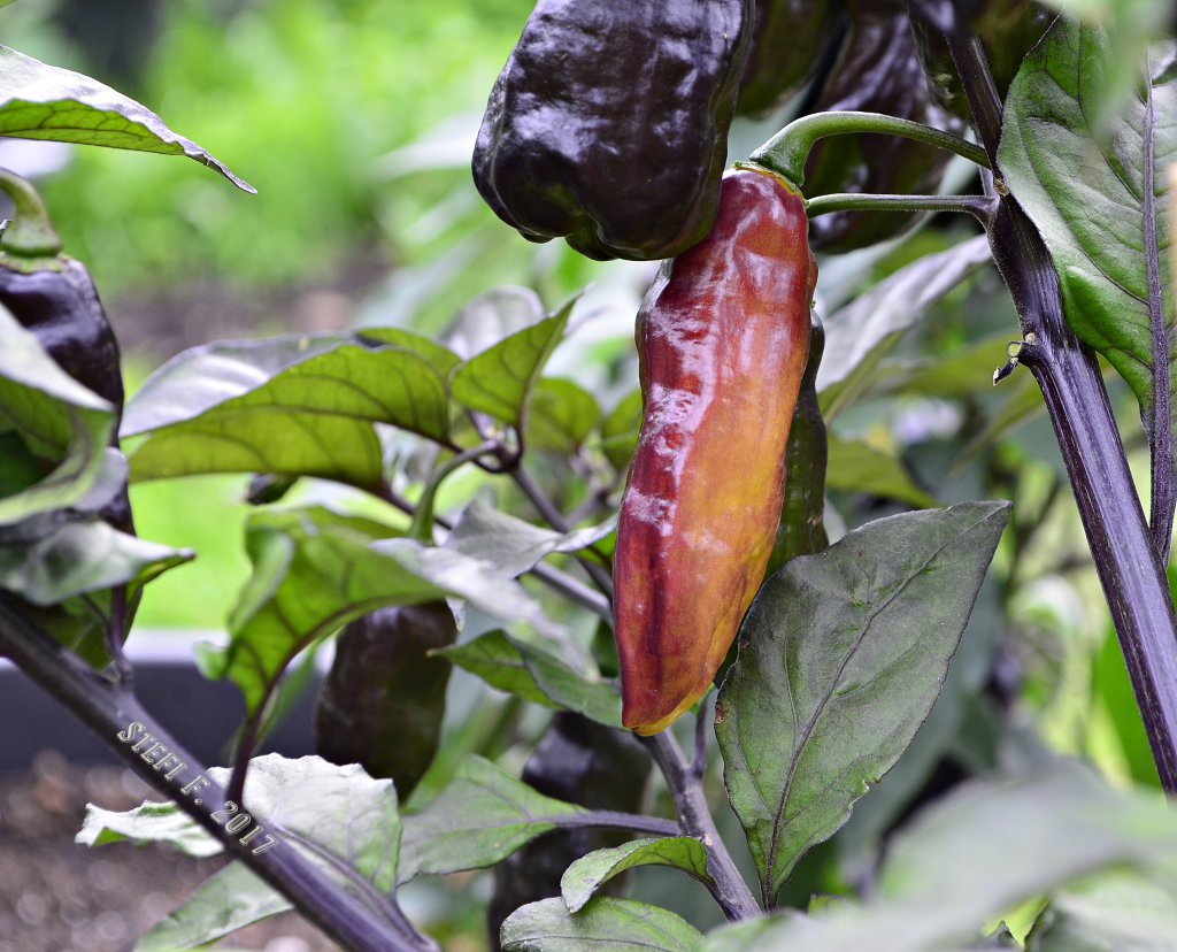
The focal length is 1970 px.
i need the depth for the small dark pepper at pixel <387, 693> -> I'd say 49.6 centimetres.
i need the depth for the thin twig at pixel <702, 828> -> I'd say 41.2 centimetres.
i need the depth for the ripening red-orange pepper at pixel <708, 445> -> I'd say 37.8 centimetres.
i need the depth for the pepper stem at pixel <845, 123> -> I'd say 38.4 centimetres.
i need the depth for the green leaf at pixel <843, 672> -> I'd say 38.4 centimetres.
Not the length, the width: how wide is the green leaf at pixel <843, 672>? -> Maybe 4.0 centimetres.
